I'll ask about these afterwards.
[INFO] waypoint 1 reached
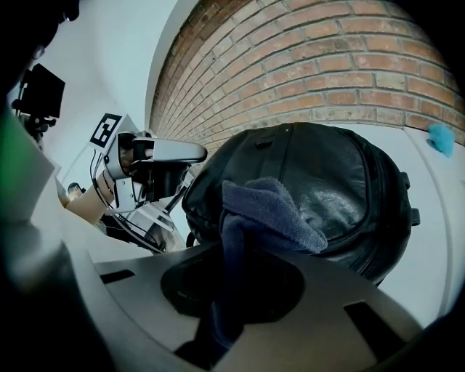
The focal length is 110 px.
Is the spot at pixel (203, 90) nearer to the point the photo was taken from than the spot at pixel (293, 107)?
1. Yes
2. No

2.

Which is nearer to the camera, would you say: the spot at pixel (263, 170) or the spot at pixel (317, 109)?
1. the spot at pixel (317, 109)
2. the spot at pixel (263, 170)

2.

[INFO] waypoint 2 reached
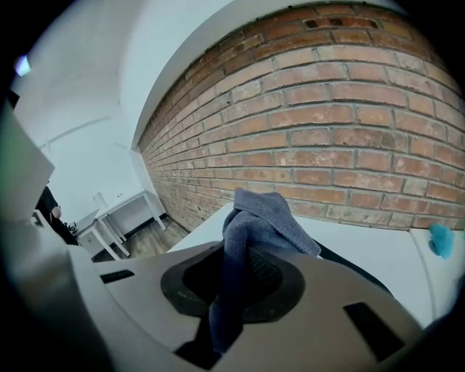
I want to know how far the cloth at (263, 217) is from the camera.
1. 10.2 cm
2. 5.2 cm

1.

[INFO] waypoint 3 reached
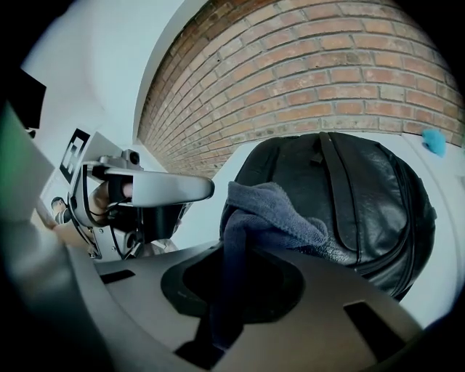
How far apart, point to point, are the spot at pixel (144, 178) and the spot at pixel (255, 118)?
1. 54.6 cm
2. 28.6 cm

1.

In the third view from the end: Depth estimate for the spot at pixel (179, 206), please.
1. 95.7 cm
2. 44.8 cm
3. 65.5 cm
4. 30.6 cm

2.

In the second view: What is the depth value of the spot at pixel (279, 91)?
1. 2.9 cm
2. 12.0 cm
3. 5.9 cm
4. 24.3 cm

4.

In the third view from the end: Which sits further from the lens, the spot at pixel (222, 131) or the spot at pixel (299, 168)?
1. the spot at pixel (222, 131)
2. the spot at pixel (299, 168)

1.

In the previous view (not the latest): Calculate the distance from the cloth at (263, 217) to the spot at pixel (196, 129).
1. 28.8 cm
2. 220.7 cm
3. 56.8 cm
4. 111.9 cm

3.

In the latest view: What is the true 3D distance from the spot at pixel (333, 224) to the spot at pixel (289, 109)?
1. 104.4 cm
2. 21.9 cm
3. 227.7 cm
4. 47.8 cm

4.

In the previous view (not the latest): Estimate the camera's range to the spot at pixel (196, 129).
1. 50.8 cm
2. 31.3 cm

1.

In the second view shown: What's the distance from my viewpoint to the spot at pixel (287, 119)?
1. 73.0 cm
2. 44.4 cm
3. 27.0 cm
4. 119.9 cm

3.

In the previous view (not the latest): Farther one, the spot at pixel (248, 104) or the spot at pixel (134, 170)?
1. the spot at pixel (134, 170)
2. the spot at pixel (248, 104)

1.

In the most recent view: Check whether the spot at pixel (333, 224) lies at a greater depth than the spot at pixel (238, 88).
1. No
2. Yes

1.

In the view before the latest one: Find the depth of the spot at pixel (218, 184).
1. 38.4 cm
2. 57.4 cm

2.

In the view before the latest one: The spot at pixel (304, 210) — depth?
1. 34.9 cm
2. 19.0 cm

1.

